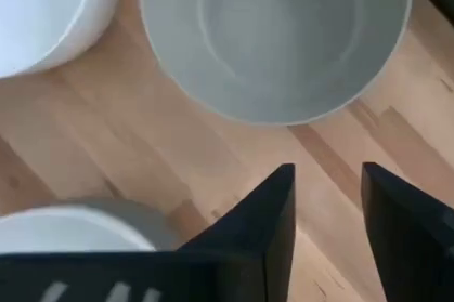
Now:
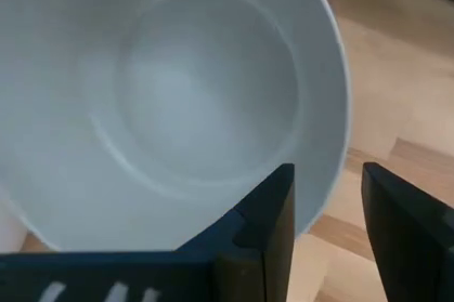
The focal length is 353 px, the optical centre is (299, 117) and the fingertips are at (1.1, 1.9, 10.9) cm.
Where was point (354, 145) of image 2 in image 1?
[362, 97]
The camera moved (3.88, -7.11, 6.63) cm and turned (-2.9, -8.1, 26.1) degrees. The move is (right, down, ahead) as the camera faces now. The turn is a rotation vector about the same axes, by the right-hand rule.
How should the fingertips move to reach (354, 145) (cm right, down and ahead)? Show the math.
Same point in image 1: (362, 97)
Lens distortion: small
With the camera's turn undone = (362, 97) rotated by (2.9, 8.1, -26.1) degrees = (394, 40)
Disparity in y = 40 - 145 = -105 px
Pixels from centre = 40 - 117 = -77 px
Depth = (focal length × move down - pixels from centre × move ahead) / disparity = (353 × (-7.11) - (-77) × 6.63) / (-105) = (-2509.83 - (-510.51)) / (-105) = -1999.32 / (-105) = 19.0 cm
Right of the camera = (x - centre x) × depth / focal length = (354 - 299) × 19.0 / 353 = 3.0 cm
Down from the camera = (y - centre y) × depth / focal length = (145 - 117) × 19.0 / 353 = 1.5 cm
From the fingertips = (right, down, depth) - fingertips = (3.0, 1.5, 19.0) - (1.1, 1.9, 10.9) = (1.9, -0.4, 8.1) cm
If I closed now, would that point be between the fingertips? no
